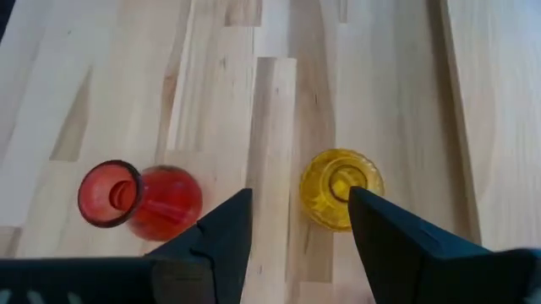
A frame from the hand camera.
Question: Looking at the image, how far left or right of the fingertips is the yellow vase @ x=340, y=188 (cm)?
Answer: 3.0 to the right

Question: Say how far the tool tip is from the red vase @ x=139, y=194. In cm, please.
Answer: 11.5

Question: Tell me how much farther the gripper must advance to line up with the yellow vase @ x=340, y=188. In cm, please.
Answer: 6.0

